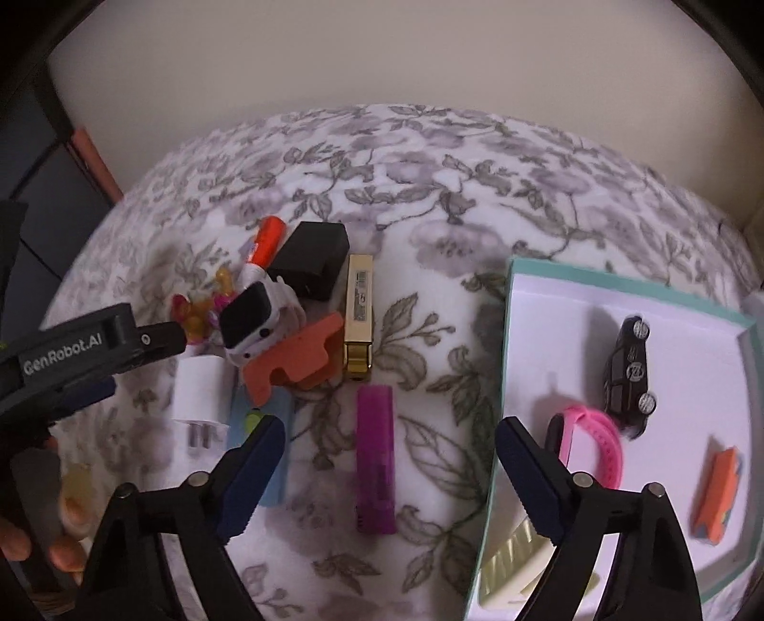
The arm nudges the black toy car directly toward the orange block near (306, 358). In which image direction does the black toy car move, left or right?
left
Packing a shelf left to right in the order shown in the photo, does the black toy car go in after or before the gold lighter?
after
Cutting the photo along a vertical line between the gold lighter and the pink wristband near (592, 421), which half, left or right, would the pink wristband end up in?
right
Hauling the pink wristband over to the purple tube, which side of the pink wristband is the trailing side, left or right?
right
